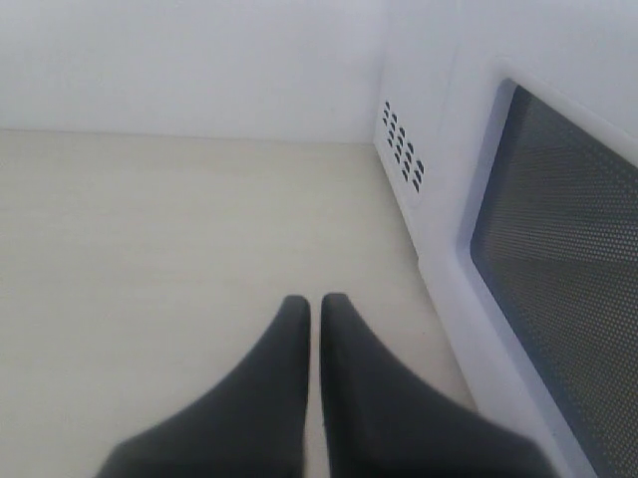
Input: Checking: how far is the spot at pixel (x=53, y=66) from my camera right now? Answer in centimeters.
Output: Looks like 58.9 centimeters.
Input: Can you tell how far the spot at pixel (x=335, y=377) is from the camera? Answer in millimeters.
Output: Depth: 85 millimeters.
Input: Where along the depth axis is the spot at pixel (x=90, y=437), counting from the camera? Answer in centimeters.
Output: Close to 29.0 centimeters.
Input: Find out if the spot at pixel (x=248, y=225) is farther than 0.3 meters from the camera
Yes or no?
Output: Yes.
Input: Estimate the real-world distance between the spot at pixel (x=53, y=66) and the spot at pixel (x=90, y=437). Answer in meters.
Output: approx 0.465 meters
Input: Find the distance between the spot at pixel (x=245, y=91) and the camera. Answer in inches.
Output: Around 24.3 inches.
